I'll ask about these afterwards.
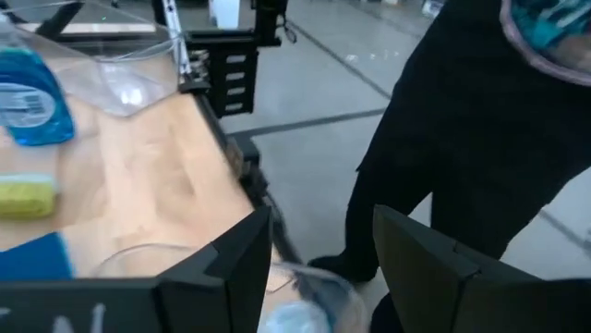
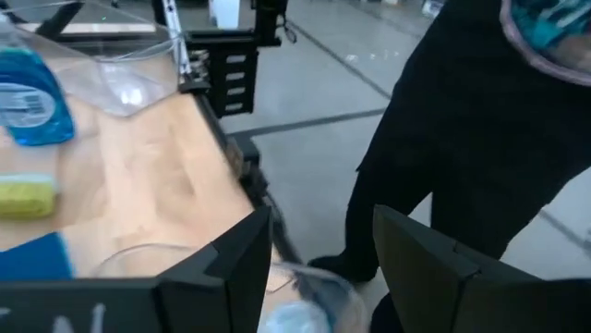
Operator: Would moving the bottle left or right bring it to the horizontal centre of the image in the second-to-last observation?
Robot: right
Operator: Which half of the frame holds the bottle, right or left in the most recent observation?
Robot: left
